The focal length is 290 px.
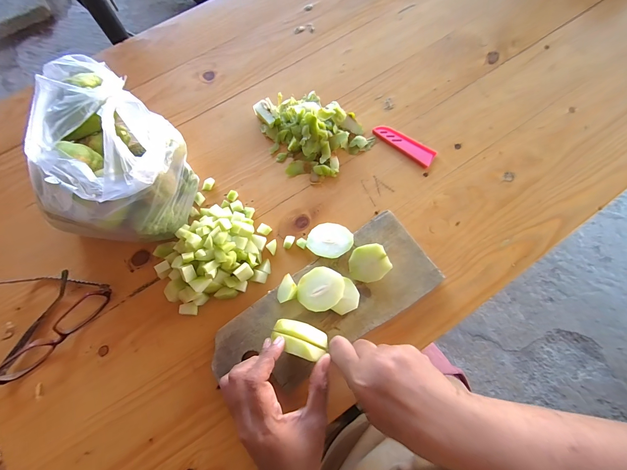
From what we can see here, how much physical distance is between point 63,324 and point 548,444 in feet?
1.535

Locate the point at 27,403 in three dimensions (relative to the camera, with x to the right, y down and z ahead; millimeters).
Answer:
(-305, 180, 305)

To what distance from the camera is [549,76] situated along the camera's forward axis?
16.60 inches

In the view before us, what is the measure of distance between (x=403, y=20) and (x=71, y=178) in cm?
49.8

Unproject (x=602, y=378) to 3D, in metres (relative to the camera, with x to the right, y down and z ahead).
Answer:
(0.958, 0.475, 0.947)

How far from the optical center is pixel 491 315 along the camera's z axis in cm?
103.5

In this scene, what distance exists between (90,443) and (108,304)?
0.461 feet

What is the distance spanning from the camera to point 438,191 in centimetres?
37.1

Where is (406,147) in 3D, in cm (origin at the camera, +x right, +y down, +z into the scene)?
(12.4, -11.8, 38.4)

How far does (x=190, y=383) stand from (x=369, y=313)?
210mm

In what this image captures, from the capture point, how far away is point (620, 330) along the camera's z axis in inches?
39.32

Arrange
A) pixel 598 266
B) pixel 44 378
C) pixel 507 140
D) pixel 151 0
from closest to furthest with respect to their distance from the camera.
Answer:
1. pixel 44 378
2. pixel 507 140
3. pixel 598 266
4. pixel 151 0

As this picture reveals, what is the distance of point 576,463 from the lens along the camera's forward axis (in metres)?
0.215

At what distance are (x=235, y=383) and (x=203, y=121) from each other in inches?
13.55

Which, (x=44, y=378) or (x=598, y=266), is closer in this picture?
(x=44, y=378)

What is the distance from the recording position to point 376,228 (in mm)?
343

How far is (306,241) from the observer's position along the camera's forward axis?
1.130 feet

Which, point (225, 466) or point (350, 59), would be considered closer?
point (225, 466)

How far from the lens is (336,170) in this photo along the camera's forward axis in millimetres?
376

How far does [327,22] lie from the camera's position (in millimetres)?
449

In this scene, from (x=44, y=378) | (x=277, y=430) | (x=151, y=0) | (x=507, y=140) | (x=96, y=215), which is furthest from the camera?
(x=151, y=0)

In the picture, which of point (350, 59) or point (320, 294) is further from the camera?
point (350, 59)

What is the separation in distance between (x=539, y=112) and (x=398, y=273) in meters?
0.320
